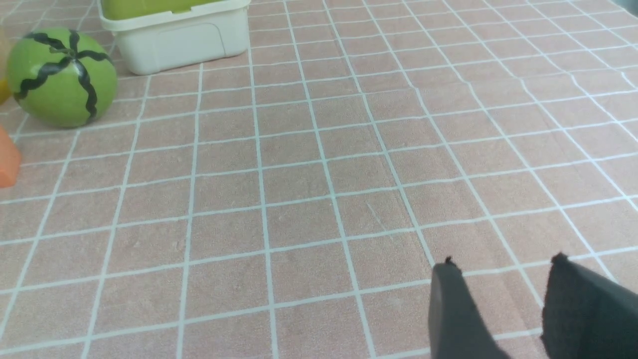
I'd like the distance from the camera to point 328,86. (in centimeters)

roughly 41.2 centimeters

What is the distance between the camera and point 515,101, in centimeters?

roughly 37.0 centimeters

Where along the depth axis is point 167,307, counting from the camera, in centimeters?

roughly 25.1 centimeters

Point 486,65 or point 29,86: which one is nearer the camera?

point 29,86

Depth-wise, point 175,63 or point 6,275: which comes first?

point 6,275

Taking depth into account, what's the distance between point 167,307 and point 175,63, in centimeters?

roughly 28.1 centimeters

